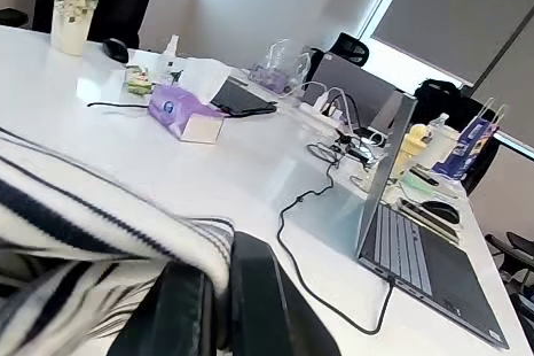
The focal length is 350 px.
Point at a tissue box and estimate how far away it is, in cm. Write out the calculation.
Location: (191, 122)
Endpoints: (152, 94), (217, 137)
Size in the image = sqrt((217 - 152)^2 + (137 - 94)^2) = 78 px
Real size: about 14.1 cm
Distance from the camera = focal length * real size / size in the image = 350 * 14.1 / 78 = 63.3 cm
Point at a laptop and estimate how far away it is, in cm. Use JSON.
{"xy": [403, 252], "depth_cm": 61.3}
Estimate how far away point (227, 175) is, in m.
0.596
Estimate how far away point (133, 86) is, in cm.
69.9
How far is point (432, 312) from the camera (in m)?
0.508
